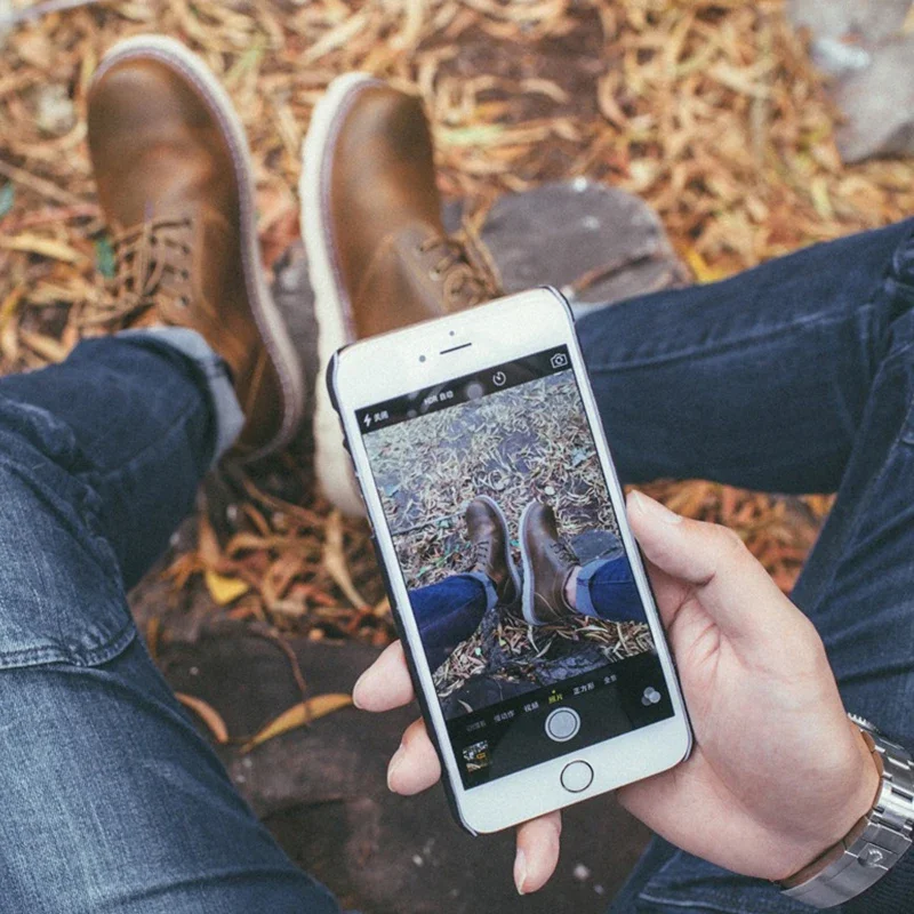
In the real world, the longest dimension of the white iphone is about 15 cm.
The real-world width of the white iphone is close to 7 cm.
